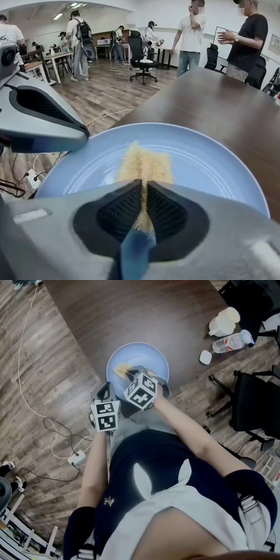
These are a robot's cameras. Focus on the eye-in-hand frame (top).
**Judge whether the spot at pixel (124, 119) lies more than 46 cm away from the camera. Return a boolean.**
false

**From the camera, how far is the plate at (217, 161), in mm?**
133 mm

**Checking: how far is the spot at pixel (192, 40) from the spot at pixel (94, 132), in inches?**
75 in

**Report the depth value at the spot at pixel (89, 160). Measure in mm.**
134 mm

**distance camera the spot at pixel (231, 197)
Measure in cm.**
11 cm

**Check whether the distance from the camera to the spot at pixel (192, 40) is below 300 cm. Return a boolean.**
true

